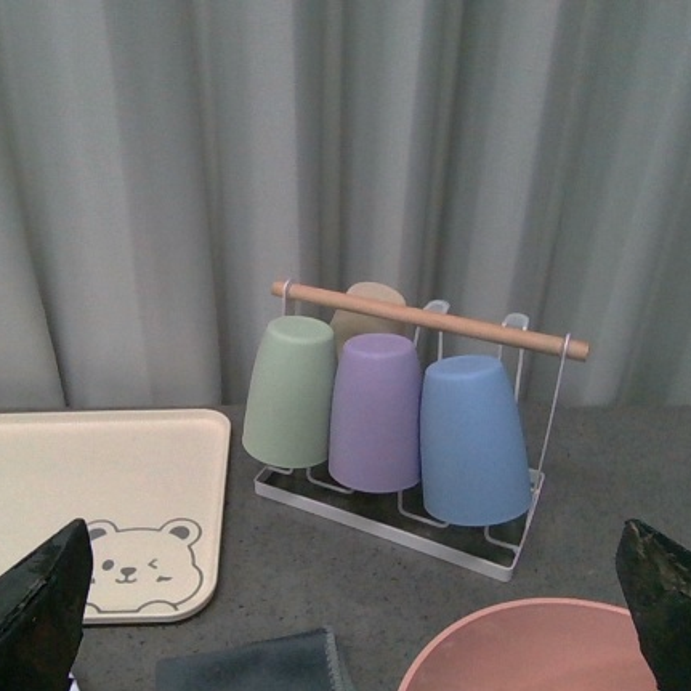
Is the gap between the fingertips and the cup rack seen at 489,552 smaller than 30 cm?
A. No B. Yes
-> A.
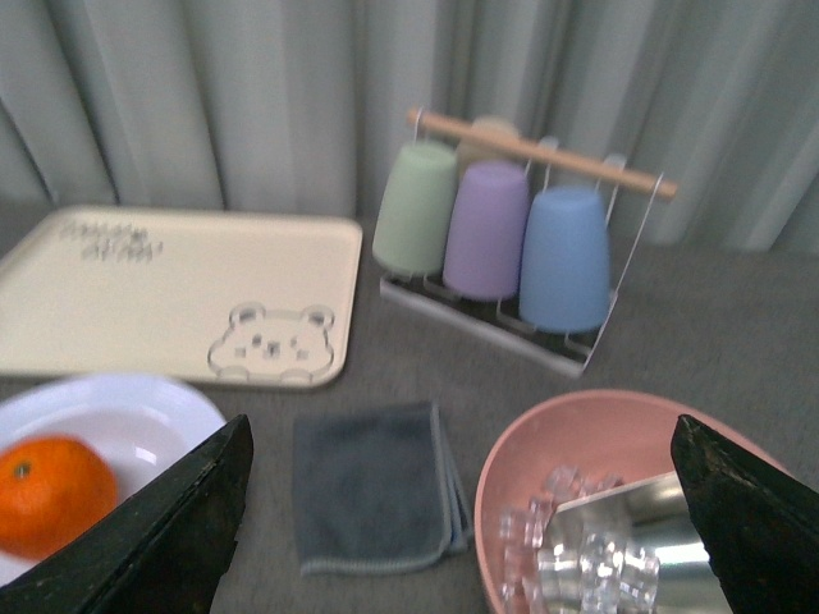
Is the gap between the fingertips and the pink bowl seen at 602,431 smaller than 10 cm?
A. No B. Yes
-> A.
